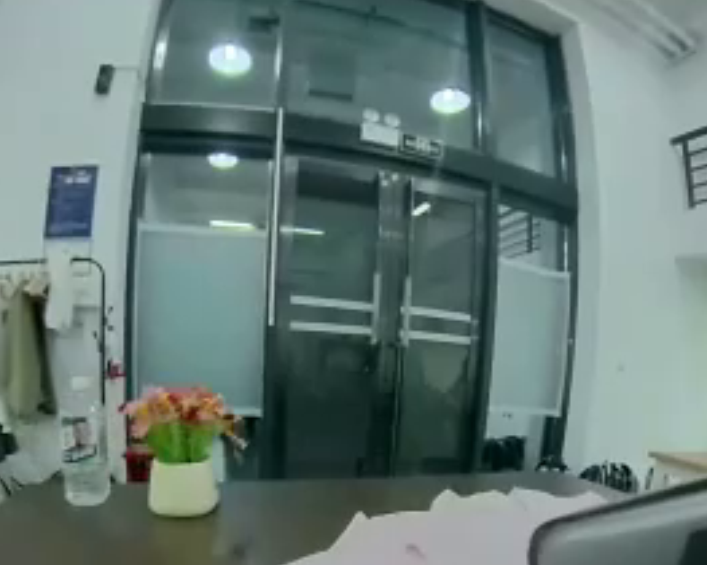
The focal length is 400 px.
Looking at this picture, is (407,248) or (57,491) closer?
(57,491)

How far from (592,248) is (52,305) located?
3.89m

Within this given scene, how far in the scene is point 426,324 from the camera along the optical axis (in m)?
3.04

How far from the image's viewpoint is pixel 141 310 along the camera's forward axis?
2.51m

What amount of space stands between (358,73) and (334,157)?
85.2cm

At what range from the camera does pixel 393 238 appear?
10.092ft

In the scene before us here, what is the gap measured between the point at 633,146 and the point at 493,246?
6.264ft

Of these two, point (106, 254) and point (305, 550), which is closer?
point (305, 550)

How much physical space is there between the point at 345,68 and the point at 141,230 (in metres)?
1.99

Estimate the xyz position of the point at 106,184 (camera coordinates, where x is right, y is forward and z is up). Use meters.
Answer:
(-1.417, 2.282, 0.668)

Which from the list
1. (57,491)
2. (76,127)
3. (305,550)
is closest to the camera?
(305,550)

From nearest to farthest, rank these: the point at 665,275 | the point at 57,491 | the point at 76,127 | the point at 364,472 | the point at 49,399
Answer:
the point at 57,491 < the point at 49,399 < the point at 76,127 < the point at 364,472 < the point at 665,275

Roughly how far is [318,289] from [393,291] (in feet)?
1.79

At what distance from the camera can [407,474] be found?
2793mm

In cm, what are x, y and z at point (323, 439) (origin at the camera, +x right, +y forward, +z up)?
(-19.5, 265.9, -106.9)

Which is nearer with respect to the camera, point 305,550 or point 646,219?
point 305,550

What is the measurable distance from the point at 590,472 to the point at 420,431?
4.600 feet

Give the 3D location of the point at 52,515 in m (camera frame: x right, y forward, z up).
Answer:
(-0.431, 0.416, -0.297)

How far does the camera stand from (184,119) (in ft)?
8.99

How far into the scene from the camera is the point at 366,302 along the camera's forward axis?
293.0 cm

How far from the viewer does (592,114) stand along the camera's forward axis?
3.60m

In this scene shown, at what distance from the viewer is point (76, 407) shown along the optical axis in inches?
19.97

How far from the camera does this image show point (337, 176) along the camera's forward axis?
303.3cm
